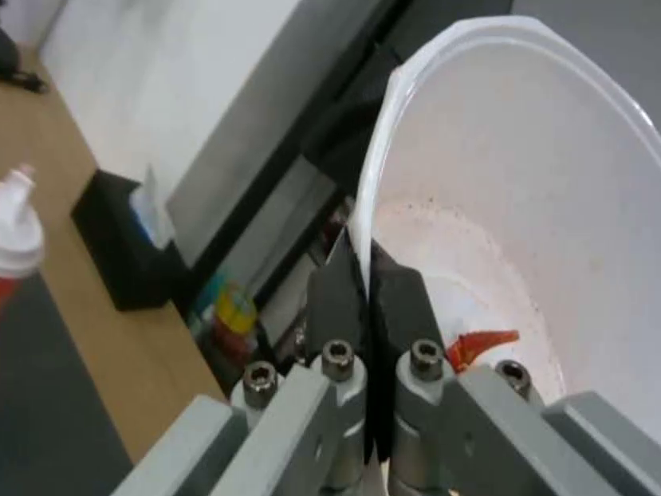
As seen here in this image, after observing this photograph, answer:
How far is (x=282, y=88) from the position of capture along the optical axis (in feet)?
2.983

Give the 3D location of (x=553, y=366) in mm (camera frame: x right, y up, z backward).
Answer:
(128, -51, -223)

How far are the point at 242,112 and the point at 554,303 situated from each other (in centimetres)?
76.8

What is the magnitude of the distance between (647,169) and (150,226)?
0.737 metres

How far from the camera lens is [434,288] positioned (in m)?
0.208

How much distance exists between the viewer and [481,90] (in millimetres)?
183

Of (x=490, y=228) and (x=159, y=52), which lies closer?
(x=490, y=228)

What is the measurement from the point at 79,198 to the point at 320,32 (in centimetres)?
56.2

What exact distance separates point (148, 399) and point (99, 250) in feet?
0.757

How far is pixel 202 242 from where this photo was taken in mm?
1054

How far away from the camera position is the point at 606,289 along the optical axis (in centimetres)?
21.0

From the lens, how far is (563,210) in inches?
8.34

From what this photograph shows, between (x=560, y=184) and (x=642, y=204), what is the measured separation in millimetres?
38

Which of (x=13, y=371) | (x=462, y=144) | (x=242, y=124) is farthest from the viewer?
(x=242, y=124)

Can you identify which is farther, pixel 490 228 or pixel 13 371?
pixel 13 371

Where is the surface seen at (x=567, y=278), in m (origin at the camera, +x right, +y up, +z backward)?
(0.133, -0.013, -0.218)

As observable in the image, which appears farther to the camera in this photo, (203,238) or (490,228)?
(203,238)

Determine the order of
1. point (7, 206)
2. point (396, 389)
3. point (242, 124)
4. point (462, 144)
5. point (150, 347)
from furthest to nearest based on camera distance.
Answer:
point (242, 124) → point (150, 347) → point (7, 206) → point (462, 144) → point (396, 389)

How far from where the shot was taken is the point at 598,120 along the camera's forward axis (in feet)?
0.622

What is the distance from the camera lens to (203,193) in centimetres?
95.6

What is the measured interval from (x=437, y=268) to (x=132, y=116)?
34.97 inches

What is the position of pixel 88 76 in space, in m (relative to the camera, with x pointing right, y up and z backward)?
(-0.596, 0.316, -0.938)

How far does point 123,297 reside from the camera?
0.697m
